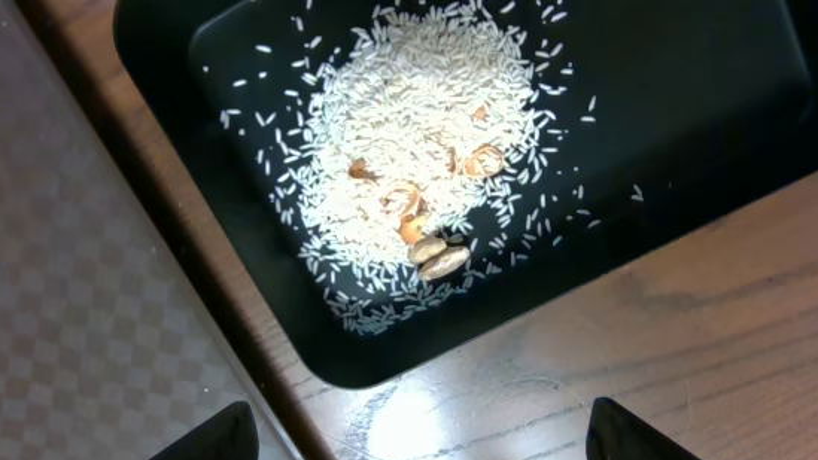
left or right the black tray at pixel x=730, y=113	right
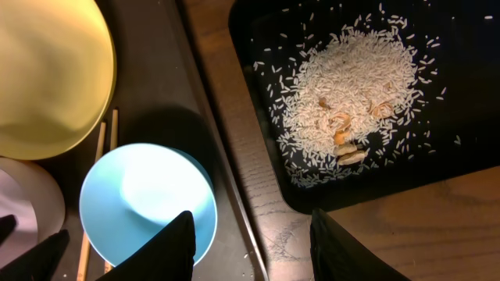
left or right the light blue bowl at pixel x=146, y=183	left
